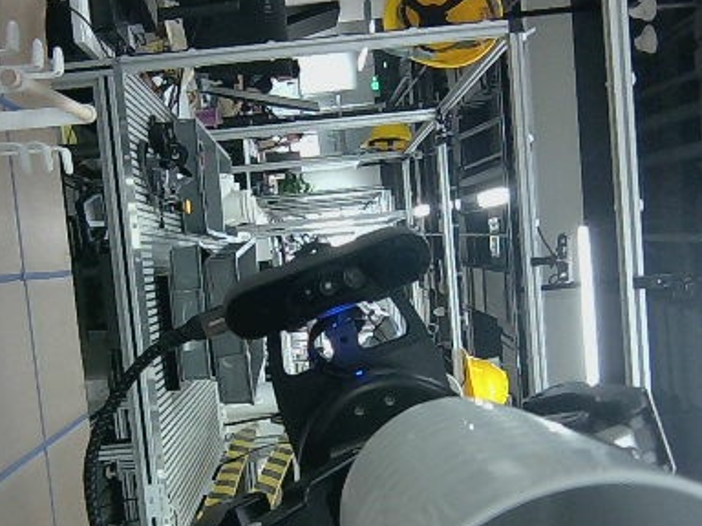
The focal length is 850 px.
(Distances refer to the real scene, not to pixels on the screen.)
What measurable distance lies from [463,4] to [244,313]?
1.83 m

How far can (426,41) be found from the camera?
1.90 metres

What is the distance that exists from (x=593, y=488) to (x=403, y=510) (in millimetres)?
66

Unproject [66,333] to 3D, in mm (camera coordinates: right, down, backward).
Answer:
(-454, 112, -1323)

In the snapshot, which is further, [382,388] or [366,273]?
[366,273]

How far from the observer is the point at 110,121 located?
6.317ft

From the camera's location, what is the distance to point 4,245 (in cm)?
109.4

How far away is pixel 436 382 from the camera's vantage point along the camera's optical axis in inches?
12.77

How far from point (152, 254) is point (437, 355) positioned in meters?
1.82

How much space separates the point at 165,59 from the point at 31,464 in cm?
112.9

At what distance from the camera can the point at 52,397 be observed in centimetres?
122.5

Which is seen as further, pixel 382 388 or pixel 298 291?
pixel 298 291

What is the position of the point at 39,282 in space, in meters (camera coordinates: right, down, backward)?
(-0.457, 0.027, -1.217)

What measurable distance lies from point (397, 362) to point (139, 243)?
1734 millimetres

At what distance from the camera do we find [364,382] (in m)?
0.31

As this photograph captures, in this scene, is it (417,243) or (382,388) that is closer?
(382,388)

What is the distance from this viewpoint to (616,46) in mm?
1404

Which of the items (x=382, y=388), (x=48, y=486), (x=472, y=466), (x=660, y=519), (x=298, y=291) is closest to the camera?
(x=472, y=466)

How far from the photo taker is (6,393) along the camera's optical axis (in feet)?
3.42

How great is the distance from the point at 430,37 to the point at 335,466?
5.638 ft

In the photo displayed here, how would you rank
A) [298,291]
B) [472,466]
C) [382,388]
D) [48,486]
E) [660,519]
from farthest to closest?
[48,486]
[298,291]
[382,388]
[660,519]
[472,466]

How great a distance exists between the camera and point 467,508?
133 mm

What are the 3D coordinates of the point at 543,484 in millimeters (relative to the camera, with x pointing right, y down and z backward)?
(30, 34, -131)
